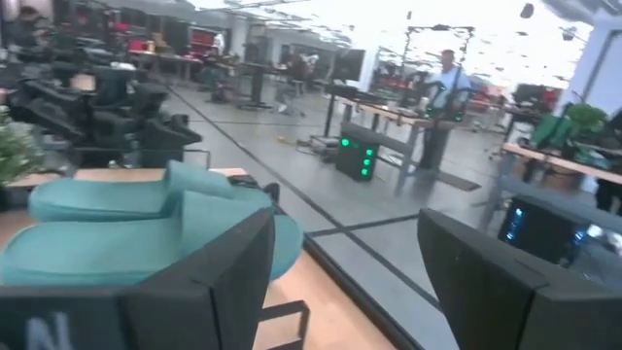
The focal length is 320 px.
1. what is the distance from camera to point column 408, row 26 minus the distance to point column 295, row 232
Approximately 3.68 m
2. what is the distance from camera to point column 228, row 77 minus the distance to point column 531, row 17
Approximately 1.03 m
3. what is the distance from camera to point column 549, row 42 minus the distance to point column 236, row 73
Approximately -0.96 m
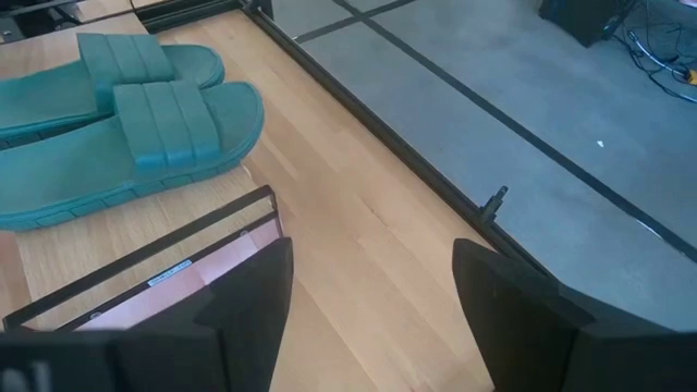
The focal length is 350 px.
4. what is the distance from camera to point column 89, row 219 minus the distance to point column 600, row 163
Approximately -1.41 m
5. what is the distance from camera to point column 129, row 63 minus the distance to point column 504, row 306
Approximately 0.26 m
